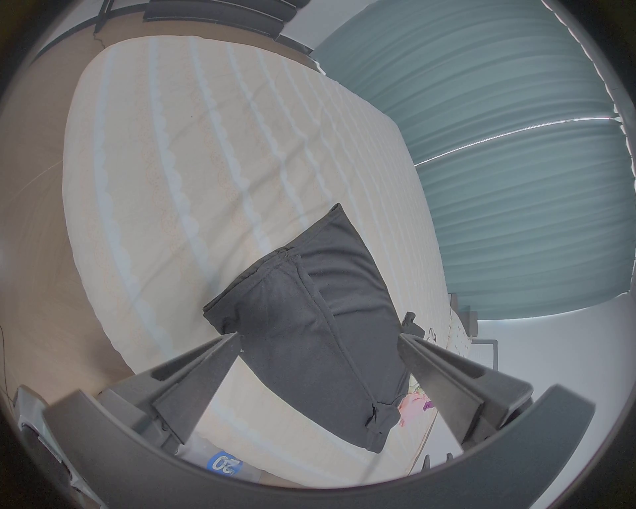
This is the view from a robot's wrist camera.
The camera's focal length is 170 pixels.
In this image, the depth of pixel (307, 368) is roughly 0.216 m.
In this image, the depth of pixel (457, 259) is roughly 1.343 m.
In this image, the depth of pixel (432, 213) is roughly 1.333 m.
